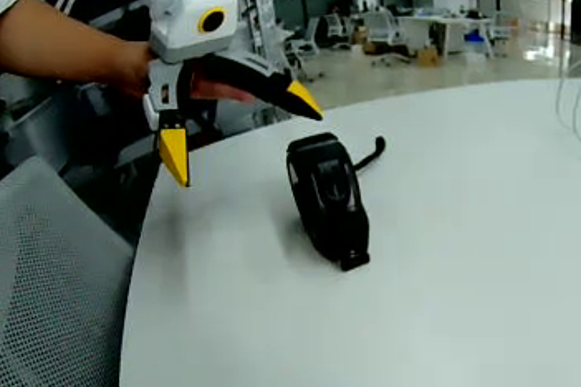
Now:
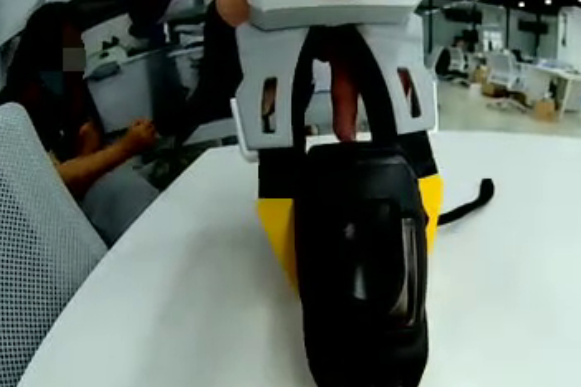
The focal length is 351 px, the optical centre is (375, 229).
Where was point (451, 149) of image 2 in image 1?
[346, 120]
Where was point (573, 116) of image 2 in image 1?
[457, 57]
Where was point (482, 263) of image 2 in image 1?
[387, 186]
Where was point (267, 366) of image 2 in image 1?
[291, 261]
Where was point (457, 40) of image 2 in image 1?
[332, 6]
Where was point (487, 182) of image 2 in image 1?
[380, 139]
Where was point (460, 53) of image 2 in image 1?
[337, 18]
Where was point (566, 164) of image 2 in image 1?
[438, 112]
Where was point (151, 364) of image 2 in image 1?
[223, 287]
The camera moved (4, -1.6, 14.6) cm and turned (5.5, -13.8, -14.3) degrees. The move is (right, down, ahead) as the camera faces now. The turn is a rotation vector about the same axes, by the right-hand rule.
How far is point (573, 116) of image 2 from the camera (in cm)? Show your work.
Same point in image 1: (457, 57)
Lens distortion: too large to triangulate
Depth by eye ≈ 385.9 cm
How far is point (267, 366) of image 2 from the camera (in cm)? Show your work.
Same point in image 1: (291, 261)
Lens distortion: too large to triangulate
Depth by eye ≈ 14.3 cm
